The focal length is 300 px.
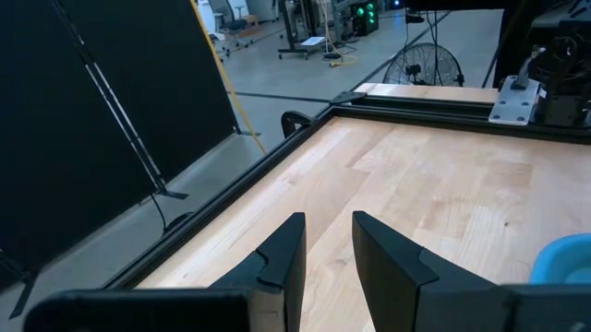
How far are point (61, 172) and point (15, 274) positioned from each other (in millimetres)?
583

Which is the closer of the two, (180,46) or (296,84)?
(180,46)

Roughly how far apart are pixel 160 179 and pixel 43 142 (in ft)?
2.340

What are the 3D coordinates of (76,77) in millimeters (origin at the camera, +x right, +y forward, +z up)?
(-1234, 1645, 510)

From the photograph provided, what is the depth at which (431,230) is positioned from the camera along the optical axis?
0.338 metres

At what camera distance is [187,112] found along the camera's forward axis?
2.248 m

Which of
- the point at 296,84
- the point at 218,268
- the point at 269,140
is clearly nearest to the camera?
the point at 218,268

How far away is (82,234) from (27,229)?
272 millimetres

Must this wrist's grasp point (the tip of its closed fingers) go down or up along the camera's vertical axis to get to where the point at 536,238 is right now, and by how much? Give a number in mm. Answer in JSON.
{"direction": "down", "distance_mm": 51}

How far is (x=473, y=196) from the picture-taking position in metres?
0.365

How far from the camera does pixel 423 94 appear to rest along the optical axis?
61.0cm

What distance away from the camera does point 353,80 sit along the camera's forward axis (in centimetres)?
318.5

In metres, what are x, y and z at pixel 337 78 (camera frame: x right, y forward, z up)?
(0.444, 3.344, 1.015)

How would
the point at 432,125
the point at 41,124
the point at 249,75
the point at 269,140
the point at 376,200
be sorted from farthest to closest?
the point at 249,75 → the point at 269,140 → the point at 41,124 → the point at 432,125 → the point at 376,200

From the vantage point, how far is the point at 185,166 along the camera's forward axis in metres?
2.314

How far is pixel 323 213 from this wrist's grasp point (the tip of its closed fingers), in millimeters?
291

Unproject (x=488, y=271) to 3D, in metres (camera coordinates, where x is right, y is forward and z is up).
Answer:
(0.183, 0.283, -0.098)

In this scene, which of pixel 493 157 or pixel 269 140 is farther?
pixel 269 140

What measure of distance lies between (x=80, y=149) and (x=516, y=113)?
205.3 centimetres

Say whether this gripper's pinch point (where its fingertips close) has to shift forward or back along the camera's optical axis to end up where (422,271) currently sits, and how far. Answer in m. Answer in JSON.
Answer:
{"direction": "back", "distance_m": 0.046}

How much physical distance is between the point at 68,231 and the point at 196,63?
1388 millimetres

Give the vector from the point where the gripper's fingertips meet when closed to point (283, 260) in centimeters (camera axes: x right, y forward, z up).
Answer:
(-1.3, -4.0, -0.2)

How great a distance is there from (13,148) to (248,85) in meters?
2.703

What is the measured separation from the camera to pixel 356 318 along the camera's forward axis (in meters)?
0.273

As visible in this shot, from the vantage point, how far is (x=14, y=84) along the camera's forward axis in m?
1.457

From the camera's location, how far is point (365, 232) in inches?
3.47
